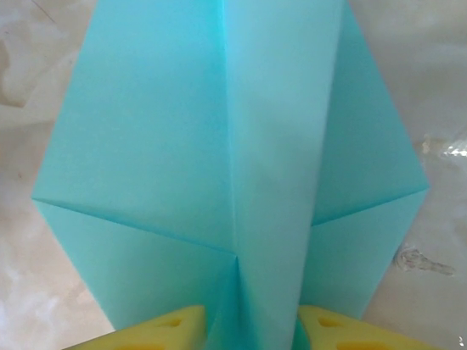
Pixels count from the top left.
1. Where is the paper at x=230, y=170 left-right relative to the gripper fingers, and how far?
It's 0.006 meters to the left.
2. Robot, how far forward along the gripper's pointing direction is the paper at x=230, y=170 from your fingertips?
About 0.025 meters.
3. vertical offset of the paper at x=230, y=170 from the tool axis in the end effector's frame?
Around 0.035 meters up, I think.
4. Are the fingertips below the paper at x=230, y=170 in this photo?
Yes.
